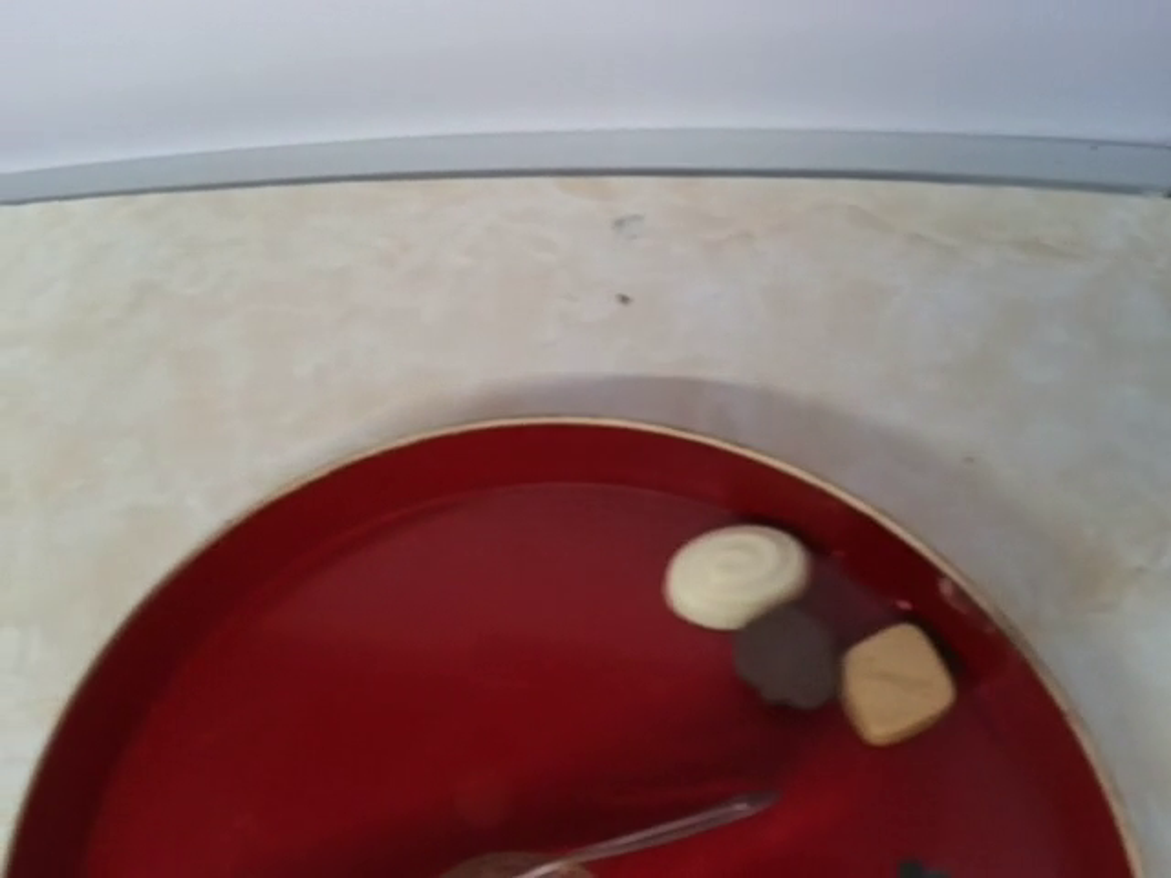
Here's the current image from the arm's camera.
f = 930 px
Side to side, the width of the tan cube @ (897, 681) is about 3 cm.
Taking depth into account, the tan cube @ (897, 681) and the round red tray @ (425, 666) are 13 cm apart.
